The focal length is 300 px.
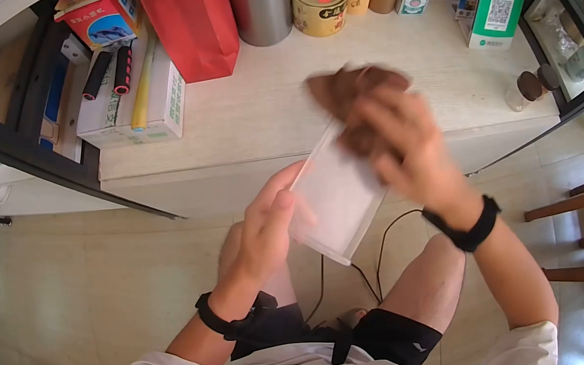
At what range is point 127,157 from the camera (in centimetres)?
44.4

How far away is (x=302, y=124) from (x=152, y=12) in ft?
0.877

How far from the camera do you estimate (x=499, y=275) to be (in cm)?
26.5

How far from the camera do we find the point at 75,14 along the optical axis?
0.307 m

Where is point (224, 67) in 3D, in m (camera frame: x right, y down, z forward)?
(-0.110, -0.183, 0.448)

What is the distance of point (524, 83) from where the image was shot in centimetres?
38.3

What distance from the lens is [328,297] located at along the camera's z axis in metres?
0.825

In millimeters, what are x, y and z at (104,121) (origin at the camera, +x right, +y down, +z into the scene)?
(-282, -85, 377)

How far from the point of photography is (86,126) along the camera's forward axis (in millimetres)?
377

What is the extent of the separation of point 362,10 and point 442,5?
0.189 metres

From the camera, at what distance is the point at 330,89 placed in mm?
297

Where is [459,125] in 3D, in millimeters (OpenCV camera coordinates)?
(279, -88, 433)

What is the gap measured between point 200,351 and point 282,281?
0.301 m

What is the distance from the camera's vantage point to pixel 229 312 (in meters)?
0.320

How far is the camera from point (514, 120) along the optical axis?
0.446 m
